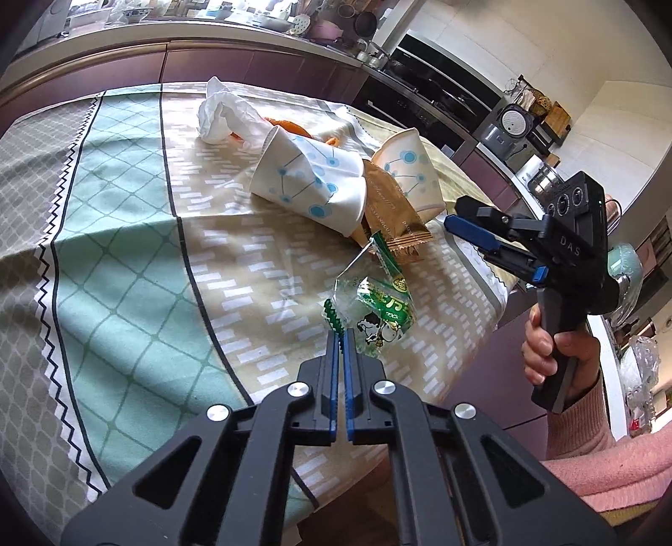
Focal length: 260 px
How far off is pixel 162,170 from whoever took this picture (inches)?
Somewhere near 6.0 in.
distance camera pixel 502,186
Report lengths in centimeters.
Depth: 134.8 cm.
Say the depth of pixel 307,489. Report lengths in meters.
Estimated at 0.087 m.
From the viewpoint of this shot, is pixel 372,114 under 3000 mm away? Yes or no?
Yes.
